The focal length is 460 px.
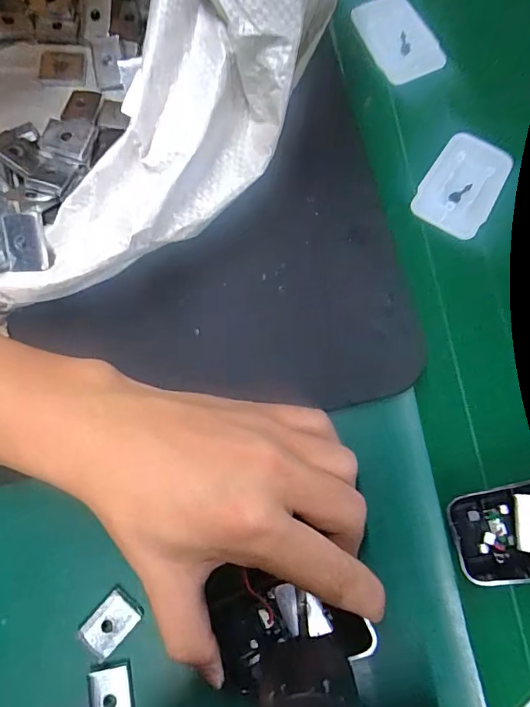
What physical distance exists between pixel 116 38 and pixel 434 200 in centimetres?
22.3

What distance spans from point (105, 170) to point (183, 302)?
0.078m

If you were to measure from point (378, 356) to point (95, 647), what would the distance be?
0.673 ft

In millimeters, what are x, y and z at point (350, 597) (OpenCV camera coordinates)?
(34, 96, 182)

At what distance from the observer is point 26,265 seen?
0.769 feet

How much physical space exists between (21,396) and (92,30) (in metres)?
0.250

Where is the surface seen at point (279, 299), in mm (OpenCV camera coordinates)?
(8, -31, 266)

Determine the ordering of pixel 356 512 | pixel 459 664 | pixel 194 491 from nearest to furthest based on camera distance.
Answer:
pixel 194 491, pixel 356 512, pixel 459 664

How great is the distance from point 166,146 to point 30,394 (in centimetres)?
13.0

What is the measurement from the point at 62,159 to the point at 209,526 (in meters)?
0.225

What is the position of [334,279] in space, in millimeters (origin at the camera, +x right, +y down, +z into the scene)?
(40, -42, 266)

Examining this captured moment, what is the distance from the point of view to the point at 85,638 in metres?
0.227

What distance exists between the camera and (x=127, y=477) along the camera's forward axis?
0.184m

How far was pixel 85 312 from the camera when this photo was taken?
0.254m

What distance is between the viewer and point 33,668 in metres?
0.227

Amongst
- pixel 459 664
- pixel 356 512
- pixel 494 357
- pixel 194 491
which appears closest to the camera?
pixel 194 491

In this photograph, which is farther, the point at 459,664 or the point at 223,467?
the point at 459,664

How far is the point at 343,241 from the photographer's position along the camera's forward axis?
26.9 cm

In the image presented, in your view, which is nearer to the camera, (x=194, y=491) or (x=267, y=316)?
(x=194, y=491)

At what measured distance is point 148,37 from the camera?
0.217m

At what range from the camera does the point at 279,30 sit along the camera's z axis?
0.708ft

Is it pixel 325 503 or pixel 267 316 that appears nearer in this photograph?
pixel 325 503

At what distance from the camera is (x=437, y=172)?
29.4 centimetres
